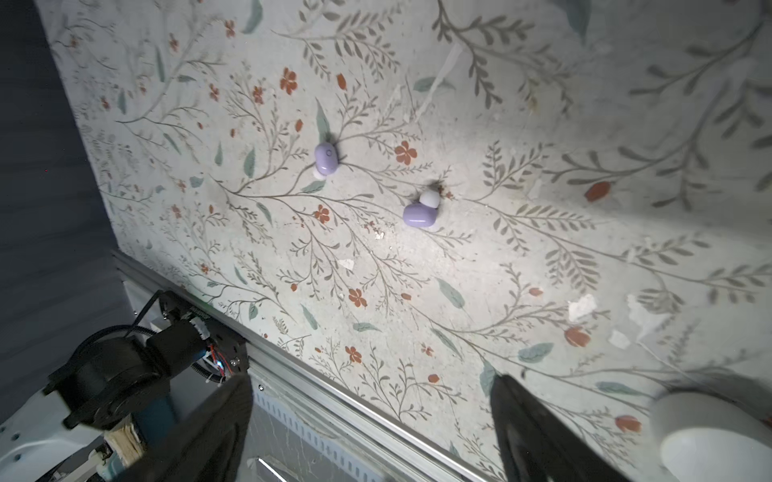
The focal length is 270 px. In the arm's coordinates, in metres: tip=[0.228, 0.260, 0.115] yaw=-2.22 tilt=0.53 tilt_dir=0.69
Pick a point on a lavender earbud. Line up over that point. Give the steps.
Lavender earbud: pixel (419, 215)
Where the gripper would land: (455, 268)
Error right in the picture: about -0.022 m
Error up in the picture: about 0.034 m
Picture right, in the arm's axes = (cos(yaw), sin(yaw)) = (cos(-2.22), sin(-2.22)) = (-0.605, -0.797)
Picture up, in the arm's axes = (-sin(yaw), cos(yaw)) = (0.797, -0.605)
Move = error right * picture right + error up * picture up = -0.022 * (-0.605, -0.797) + 0.034 * (0.797, -0.605) = (0.040, -0.003) m
New position = tip + move = (0.228, 0.260) + (0.040, -0.003) = (0.268, 0.257) m
Distance to move = sqrt(0.040^2 + (-0.003)^2) = 0.040 m
Lined up before moving (within 0.02 m)? 0.040 >= 0.02, so no
